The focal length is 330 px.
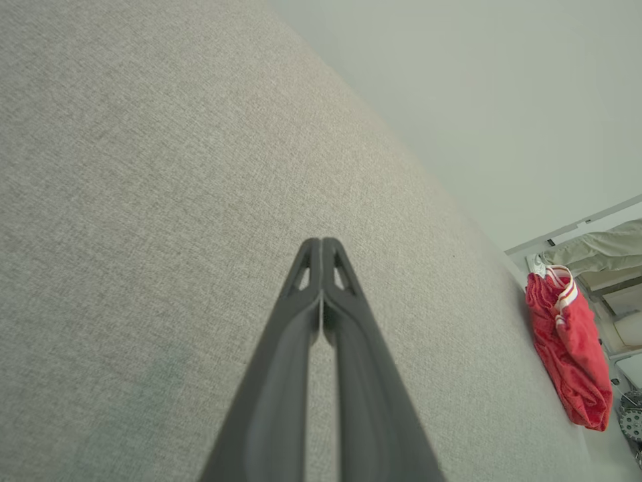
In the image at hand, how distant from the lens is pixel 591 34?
55.5 cm

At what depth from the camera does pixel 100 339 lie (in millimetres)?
133

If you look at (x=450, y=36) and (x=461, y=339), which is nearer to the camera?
(x=461, y=339)

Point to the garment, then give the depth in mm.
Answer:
[568,347], 422 mm

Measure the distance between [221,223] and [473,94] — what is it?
689 millimetres

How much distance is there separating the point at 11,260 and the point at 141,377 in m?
0.070

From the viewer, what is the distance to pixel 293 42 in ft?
1.144

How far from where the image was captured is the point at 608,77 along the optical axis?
0.596m

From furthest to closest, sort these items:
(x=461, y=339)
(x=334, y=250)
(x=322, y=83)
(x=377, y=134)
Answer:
(x=377, y=134), (x=322, y=83), (x=461, y=339), (x=334, y=250)

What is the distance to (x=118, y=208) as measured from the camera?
14.8cm

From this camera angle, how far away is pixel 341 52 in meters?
0.669

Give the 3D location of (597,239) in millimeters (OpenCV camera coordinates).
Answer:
(2066, -8, 2440)

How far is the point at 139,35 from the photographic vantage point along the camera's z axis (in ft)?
0.622

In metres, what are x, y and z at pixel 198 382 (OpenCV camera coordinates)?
(-0.058, 0.067, 0.153)

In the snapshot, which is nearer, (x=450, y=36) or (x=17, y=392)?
(x=17, y=392)

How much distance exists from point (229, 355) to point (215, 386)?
1.6 centimetres

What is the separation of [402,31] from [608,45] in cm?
36.7

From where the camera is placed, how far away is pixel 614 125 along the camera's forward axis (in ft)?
2.158
